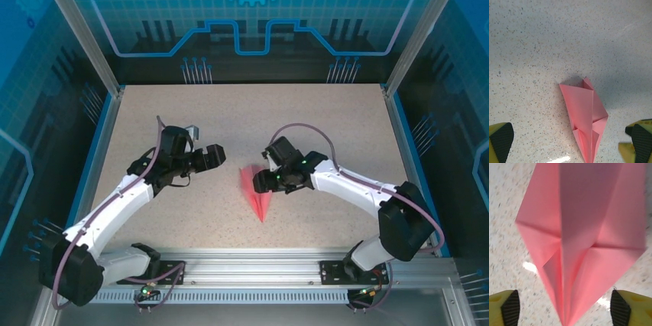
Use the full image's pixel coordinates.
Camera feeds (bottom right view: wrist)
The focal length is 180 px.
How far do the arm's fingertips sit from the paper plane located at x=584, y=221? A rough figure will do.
About 8 cm
